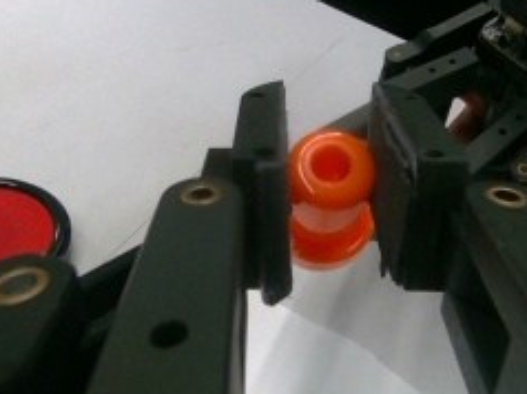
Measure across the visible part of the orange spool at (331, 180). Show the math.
Real size ≈ 3.0 cm
Endpoints: (331, 131), (331, 266)
Size in the image = 266 − 131 = 135 px
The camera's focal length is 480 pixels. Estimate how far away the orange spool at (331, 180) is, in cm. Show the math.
Depth = focal length × real size / size in the image = 480 × 3.0 / 135 = 10.7 cm
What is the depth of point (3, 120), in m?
0.267
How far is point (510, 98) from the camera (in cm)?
20.1
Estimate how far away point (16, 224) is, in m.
0.209
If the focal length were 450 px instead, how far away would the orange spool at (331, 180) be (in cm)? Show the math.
Depth = focal length × real size / size in the image = 450 × 3.0 / 135 = 10.0 cm
